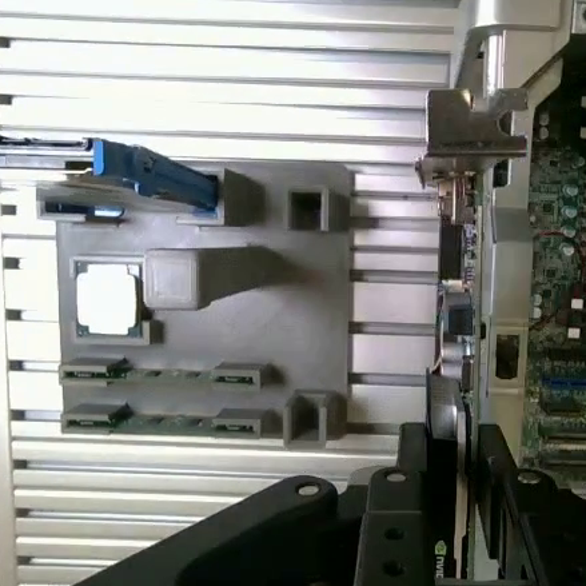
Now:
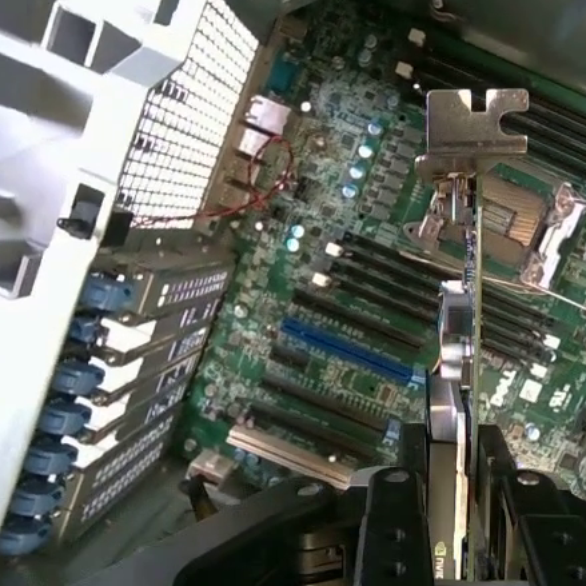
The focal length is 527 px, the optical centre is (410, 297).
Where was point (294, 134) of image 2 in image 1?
hidden
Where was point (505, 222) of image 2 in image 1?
out of view
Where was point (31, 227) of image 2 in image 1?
[292, 381]
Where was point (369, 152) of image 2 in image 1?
[574, 212]
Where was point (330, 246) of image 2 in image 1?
[574, 302]
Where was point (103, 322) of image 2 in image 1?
hidden
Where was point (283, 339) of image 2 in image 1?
[548, 394]
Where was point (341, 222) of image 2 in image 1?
[565, 277]
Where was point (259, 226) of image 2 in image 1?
hidden
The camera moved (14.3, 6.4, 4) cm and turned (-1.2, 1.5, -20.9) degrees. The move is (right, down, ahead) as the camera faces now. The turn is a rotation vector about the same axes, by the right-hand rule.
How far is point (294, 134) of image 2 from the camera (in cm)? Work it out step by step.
Same point in image 1: hidden, so can't triangulate
Depth by eye ≈ 32.8 cm
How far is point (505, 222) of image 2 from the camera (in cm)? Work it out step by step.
Same point in image 1: out of view, so can't triangulate
Depth by eye ≈ 33.2 cm
